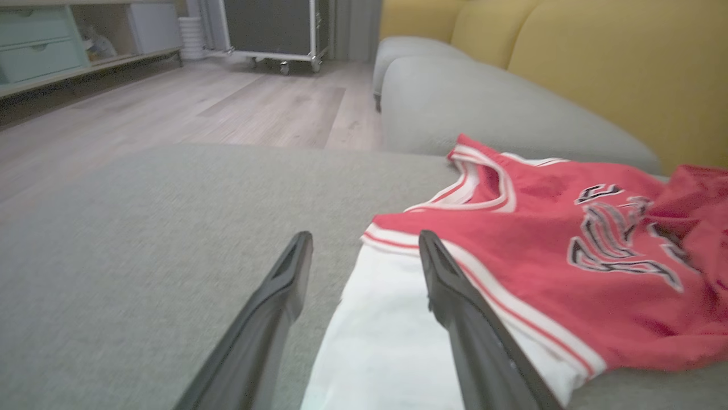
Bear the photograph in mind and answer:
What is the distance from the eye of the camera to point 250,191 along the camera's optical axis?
0.271 meters

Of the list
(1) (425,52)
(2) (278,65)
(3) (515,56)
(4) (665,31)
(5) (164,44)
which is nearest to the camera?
(4) (665,31)

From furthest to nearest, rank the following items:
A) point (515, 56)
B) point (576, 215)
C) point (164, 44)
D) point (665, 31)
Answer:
point (164, 44) → point (515, 56) → point (665, 31) → point (576, 215)

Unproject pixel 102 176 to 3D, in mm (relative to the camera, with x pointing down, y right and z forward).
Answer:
(-47, -291, 298)

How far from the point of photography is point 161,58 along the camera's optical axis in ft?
8.102

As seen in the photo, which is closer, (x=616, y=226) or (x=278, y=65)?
(x=616, y=226)

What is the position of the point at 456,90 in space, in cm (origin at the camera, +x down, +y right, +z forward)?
(-34.2, 24.6, 73.8)

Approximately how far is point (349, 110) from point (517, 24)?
3.182ft

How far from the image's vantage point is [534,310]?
15.9 centimetres

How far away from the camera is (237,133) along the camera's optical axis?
1.306 metres

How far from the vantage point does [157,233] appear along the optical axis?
8.42 inches

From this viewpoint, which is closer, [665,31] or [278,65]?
[665,31]

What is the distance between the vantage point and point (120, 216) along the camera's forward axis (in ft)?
0.759

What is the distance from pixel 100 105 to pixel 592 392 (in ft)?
7.278

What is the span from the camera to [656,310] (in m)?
0.162

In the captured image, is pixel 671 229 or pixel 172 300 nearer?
pixel 172 300

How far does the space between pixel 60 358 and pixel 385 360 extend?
170 millimetres

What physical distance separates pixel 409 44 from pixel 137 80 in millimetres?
1948

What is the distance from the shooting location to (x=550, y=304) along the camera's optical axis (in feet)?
0.522

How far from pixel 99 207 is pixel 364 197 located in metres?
0.242

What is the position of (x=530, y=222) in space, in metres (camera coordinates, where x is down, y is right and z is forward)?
(0.003, 0.116, 0.192)

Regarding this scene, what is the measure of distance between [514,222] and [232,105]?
1826 millimetres

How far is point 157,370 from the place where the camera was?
134mm
